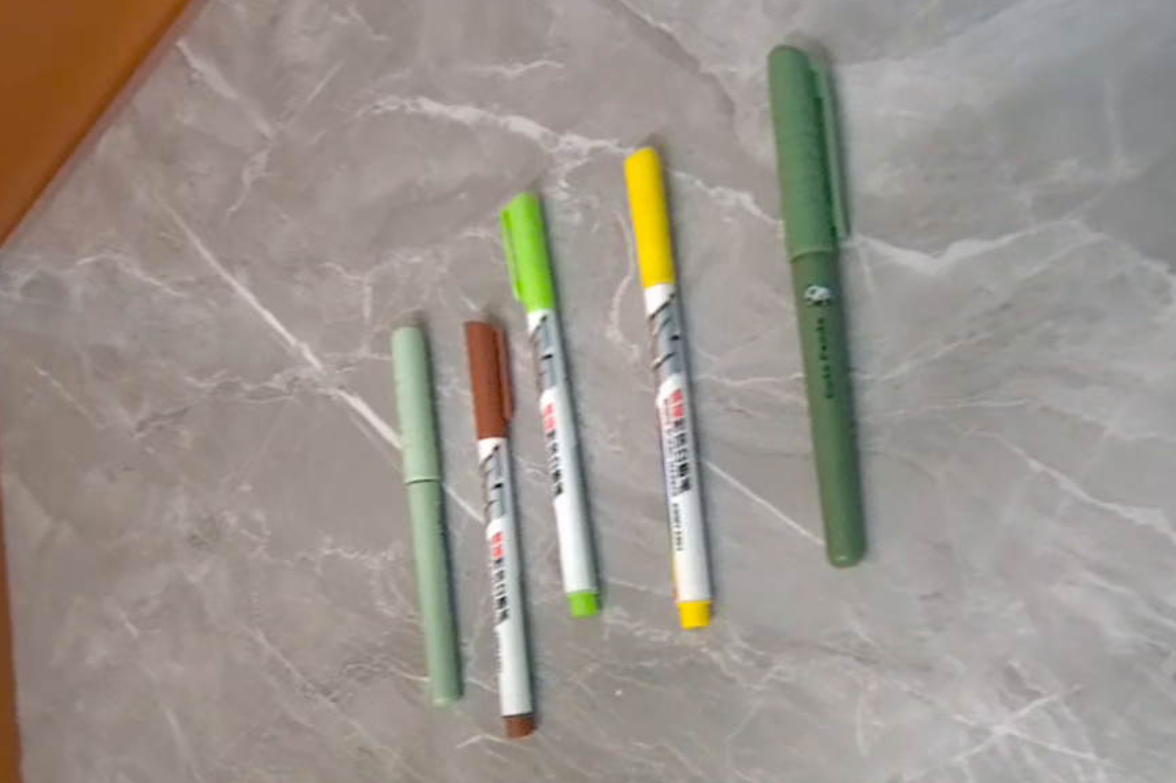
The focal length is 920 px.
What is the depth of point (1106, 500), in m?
0.220
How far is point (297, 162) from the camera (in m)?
0.432
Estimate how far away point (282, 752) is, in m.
0.427
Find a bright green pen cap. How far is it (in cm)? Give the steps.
Position in the image: (529, 260)
Edge pixels: (518, 196), (536, 310)
Size in pixels = sqrt((536 - 518)^2 + (310 - 196)^2) = 115 px
Physical size ≈ 3.9 cm
Distance from the camera = focal length * physical size / size in pixels = 920 * 3.9 / 115 = 31.2 cm
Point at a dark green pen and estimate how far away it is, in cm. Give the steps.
Position in the image: (802, 107)
Edge pixels: (796, 48), (854, 562)
Size in pixels = sqrt((854 - 796)^2 + (562 - 48)^2) = 517 px
Physical size ≈ 13.7 cm
Distance from the camera = focal length * physical size / size in pixels = 920 * 13.7 / 517 = 24.4 cm
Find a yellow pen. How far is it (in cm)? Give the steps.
Position in the image: (693, 592)
Edge pixels: (642, 149), (699, 627)
Size in pixels = sqrt((699 - 642)^2 + (627 - 149)^2) = 481 px
Physical size ≈ 14.3 cm
Distance from the camera = focal length * physical size / size in pixels = 920 * 14.3 / 481 = 27.4 cm
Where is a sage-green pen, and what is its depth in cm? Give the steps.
Position in the image: (419, 438)
Edge pixels: (408, 325), (446, 703)
Size in pixels = sqrt((446 - 408)^2 + (703 - 325)^2) = 380 px
Physical size ≈ 14.0 cm
Distance from the camera = focal length * physical size / size in pixels = 920 * 14.0 / 380 = 33.9 cm
